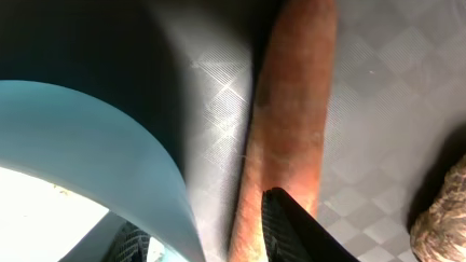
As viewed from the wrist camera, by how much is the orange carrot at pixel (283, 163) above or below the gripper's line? 7 mm up
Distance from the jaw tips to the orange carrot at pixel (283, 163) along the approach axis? 10 mm
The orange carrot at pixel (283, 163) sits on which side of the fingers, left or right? right
